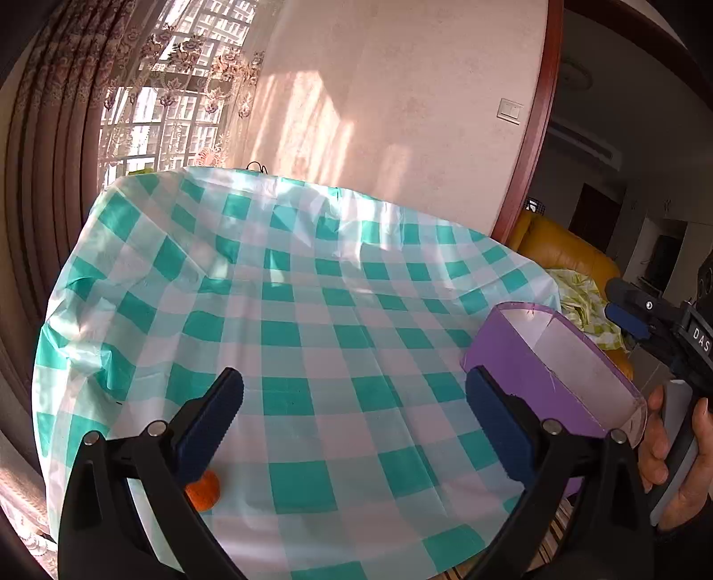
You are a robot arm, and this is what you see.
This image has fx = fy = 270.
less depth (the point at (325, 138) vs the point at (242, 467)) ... The point at (242, 467).
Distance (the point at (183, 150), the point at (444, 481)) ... 152.7 centimetres.
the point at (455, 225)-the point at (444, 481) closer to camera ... The point at (444, 481).
